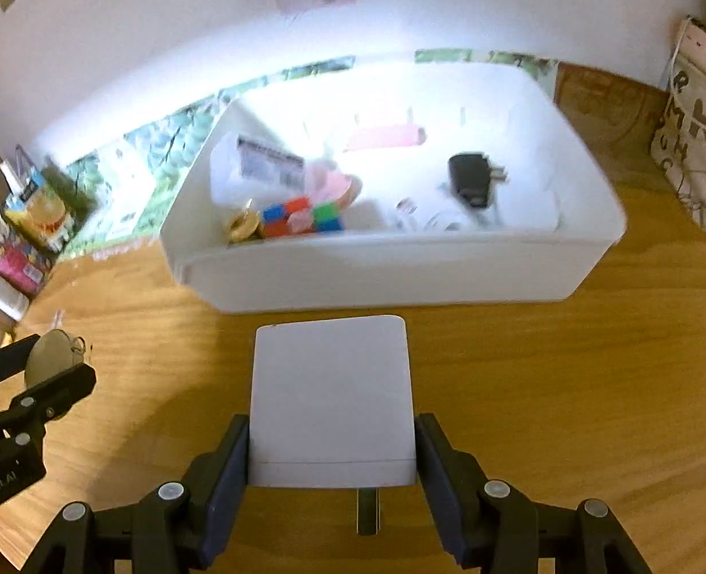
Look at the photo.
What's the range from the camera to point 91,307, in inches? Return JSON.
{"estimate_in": 13.0}
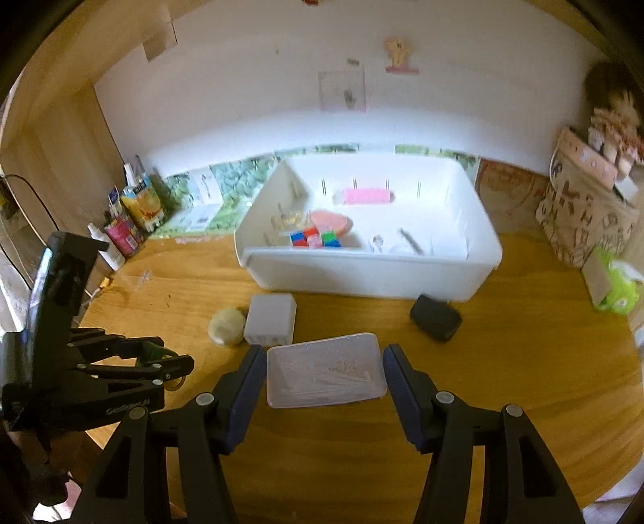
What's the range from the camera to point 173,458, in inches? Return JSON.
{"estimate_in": 7.8}
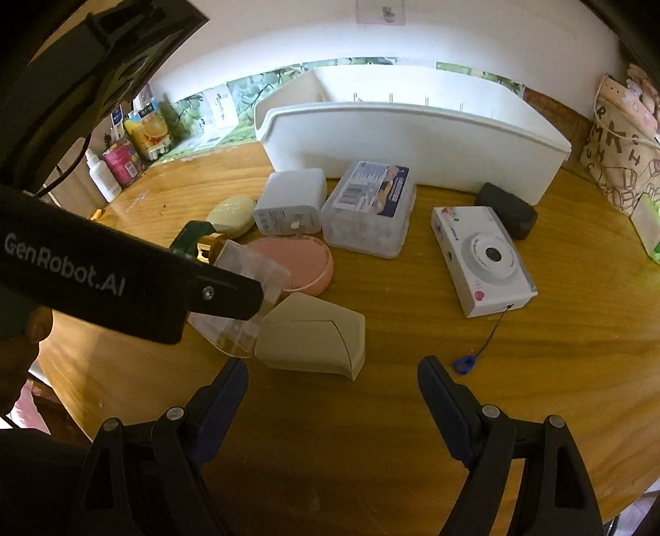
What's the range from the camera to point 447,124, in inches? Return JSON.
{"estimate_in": 6.1}
